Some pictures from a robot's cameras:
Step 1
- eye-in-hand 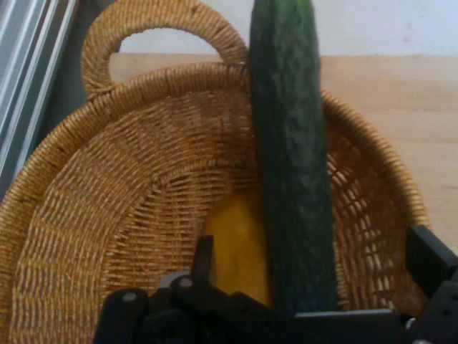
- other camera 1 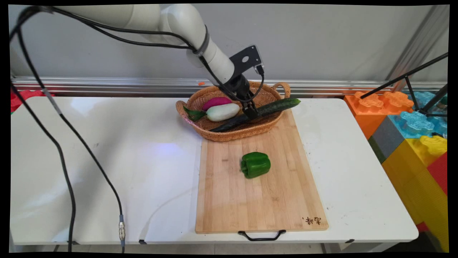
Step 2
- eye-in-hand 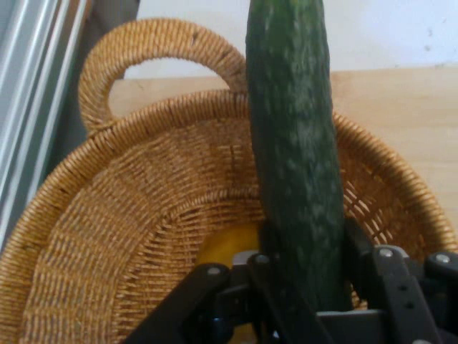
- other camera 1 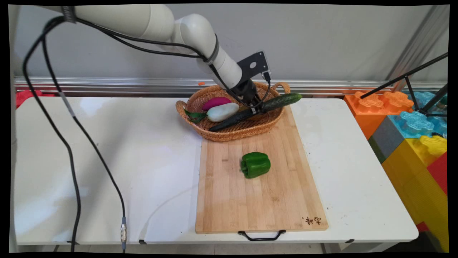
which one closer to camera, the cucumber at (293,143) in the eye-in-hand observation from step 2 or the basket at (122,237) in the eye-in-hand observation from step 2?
cucumber
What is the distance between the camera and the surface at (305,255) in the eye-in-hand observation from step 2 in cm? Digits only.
16.1
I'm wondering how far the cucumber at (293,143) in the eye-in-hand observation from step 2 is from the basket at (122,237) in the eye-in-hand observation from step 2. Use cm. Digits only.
18.4
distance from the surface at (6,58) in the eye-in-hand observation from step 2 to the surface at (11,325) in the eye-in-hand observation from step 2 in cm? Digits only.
36.1
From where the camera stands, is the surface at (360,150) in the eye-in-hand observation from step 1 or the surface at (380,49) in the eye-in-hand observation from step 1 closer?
surface at (360,150) in the eye-in-hand observation from step 1
